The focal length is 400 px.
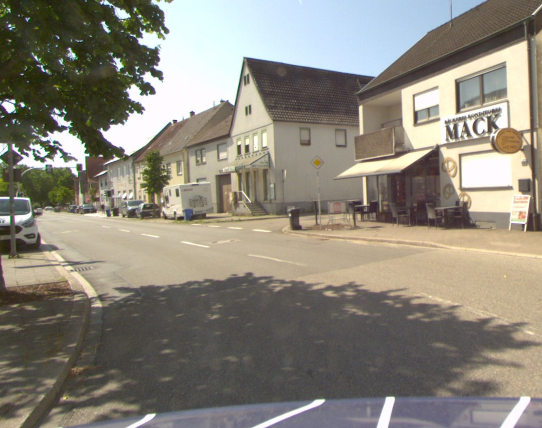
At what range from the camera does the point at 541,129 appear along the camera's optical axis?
10031 mm

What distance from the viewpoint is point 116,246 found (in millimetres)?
18436

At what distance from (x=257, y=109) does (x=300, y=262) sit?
23444mm

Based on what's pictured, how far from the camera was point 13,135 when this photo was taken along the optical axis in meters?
7.34

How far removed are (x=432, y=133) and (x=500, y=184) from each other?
3929mm

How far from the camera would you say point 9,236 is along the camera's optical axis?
55.5 ft

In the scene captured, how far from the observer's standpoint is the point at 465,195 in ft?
43.5

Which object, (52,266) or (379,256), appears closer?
(379,256)

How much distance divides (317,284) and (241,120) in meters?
29.1

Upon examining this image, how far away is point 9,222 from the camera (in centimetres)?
1719

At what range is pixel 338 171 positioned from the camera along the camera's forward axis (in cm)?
3113

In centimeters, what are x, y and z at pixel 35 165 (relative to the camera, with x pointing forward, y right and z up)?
(881, -401, 90)

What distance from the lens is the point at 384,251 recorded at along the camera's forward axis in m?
11.1

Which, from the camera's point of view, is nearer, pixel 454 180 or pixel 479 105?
pixel 479 105

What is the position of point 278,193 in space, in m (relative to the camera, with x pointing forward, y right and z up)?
(29.90, 0.83, 1.49)

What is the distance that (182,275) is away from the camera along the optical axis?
10.4 metres

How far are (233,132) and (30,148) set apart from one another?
28887 mm

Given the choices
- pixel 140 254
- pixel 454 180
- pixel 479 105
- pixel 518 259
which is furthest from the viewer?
pixel 140 254

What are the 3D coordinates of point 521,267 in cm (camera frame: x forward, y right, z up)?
(730, 515, -116)

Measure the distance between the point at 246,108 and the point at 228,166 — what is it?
16.7 ft

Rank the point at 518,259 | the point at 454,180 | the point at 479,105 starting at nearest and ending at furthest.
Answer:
the point at 518,259, the point at 479,105, the point at 454,180

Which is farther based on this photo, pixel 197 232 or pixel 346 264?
pixel 197 232

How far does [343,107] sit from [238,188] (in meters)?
11.5
